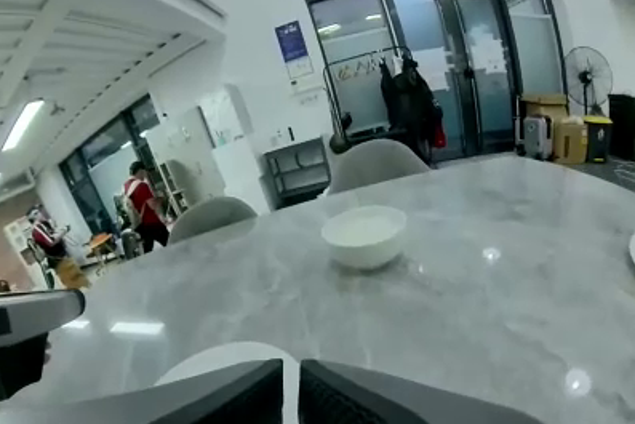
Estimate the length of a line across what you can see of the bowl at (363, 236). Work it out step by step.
True span ≈ 8.9 cm
Edges: (322, 237), (403, 237)
Span in the image = 403 − 322 = 81 px
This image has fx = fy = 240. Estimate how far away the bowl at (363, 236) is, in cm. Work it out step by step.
Distance = focal length × true span / span in the image = 240 × 8.9 / 81 = 26.4 cm
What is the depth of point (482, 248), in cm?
24.0
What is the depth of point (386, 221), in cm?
27.0
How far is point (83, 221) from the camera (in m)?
4.21
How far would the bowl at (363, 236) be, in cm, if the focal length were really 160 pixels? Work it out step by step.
Distance = focal length × true span / span in the image = 160 × 8.9 / 81 = 17.6 cm
